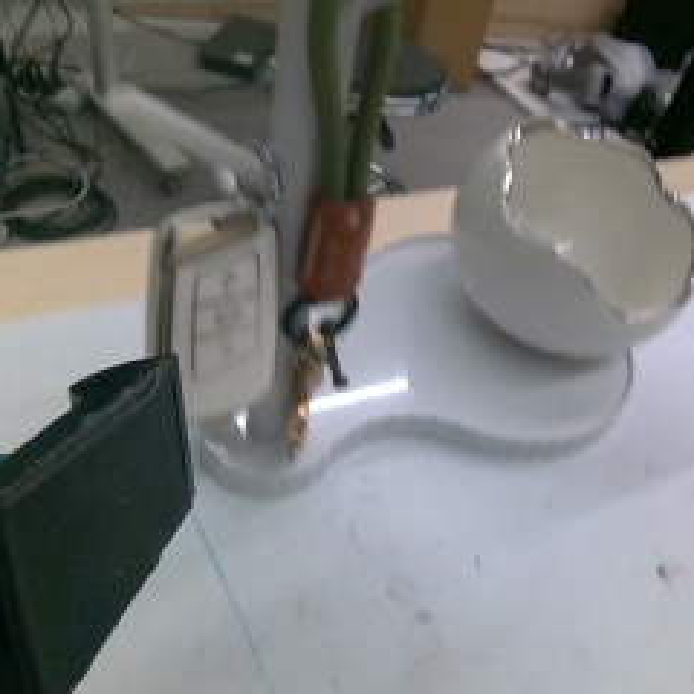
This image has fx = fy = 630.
the white car key fob, width
[mm] 38 millimeters
Determine the length of the white car key fob. [mm] 66 millimeters
The white car key fob is how far from the camera (mm)? 177 millimeters
